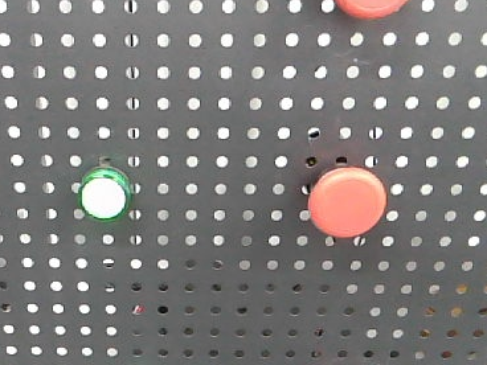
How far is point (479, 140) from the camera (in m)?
0.342
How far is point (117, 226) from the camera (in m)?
0.370
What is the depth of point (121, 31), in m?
0.321
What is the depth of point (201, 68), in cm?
32.7
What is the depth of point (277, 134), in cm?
34.1
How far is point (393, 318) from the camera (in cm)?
39.2
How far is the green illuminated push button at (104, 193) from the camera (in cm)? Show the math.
Endpoints: (78, 193), (130, 193)
True size ≈ 2.8 cm
Size in the image = 130 - 78 = 52 px
Focal length ≈ 650 px
Distance from the camera = focal length · true size / size in the image = 650 · 2.8 / 52 = 35.0 cm
